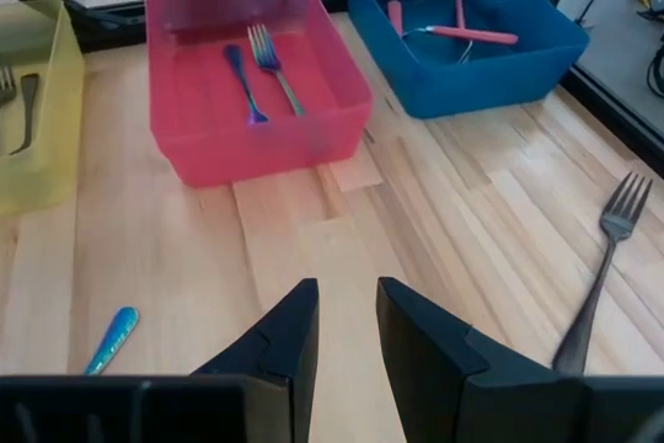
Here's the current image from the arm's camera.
> left or right of the gripper, the fork at pixel (621, 213)?
Going by the photo, right.
> Compute the distance along the gripper's forward axis from the finger tips to the fork at pixel (621, 213).
Roughly 22.9 centimetres.
